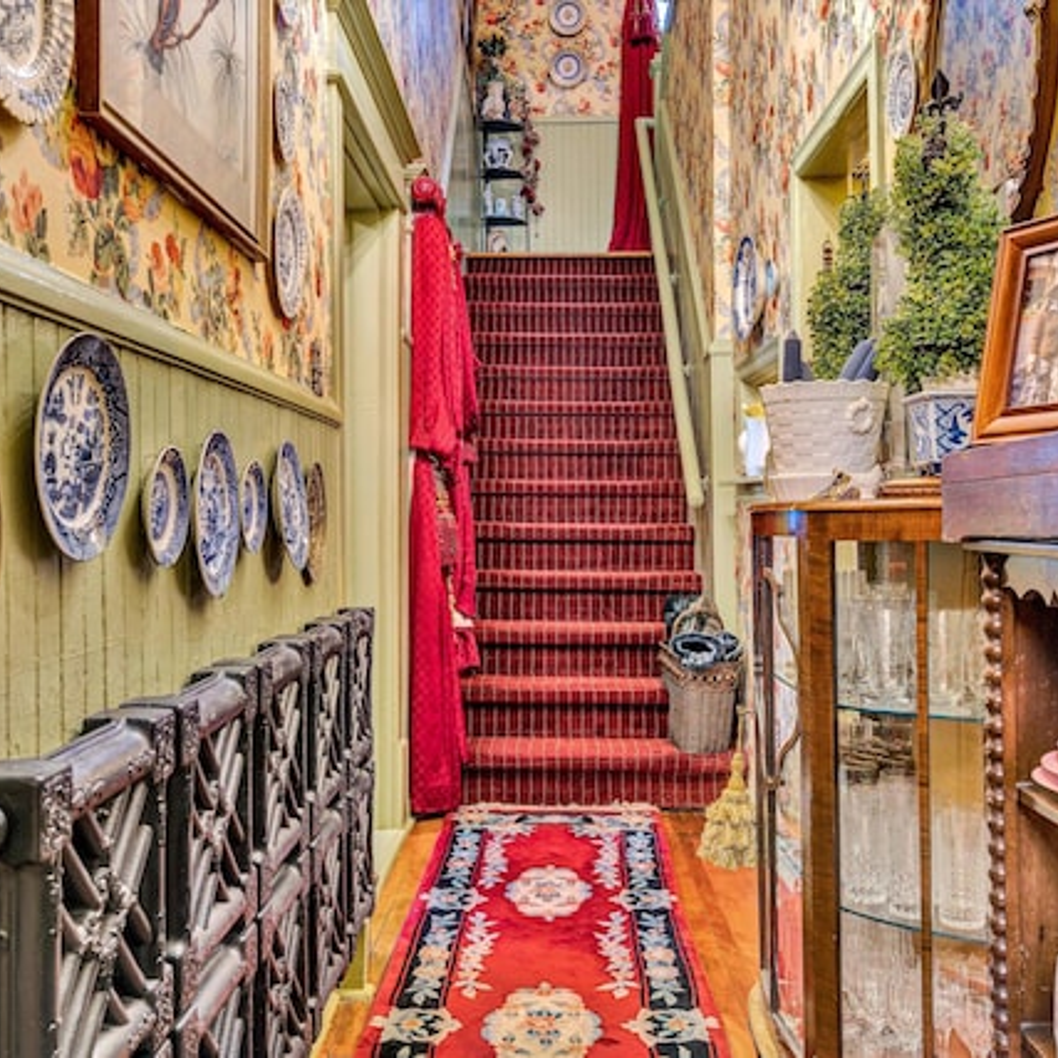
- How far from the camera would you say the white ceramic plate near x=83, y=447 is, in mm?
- ~1792 mm
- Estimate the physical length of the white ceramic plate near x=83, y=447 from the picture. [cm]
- ~27.8 cm
